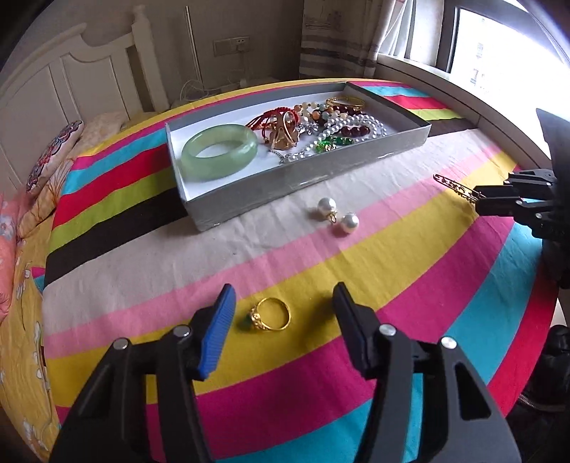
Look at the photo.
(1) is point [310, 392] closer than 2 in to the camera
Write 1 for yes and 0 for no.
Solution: 0
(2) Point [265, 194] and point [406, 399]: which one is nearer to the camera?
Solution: Point [406, 399] is in front.
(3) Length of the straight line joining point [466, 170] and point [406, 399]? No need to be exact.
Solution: 11 in or so.
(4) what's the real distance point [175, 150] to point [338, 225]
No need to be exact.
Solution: roughly 8 in
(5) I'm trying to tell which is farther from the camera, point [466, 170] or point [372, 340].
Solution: Point [466, 170] is deeper.
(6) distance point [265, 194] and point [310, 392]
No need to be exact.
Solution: About 5 in.
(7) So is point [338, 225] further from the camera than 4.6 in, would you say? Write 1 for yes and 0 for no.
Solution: 1
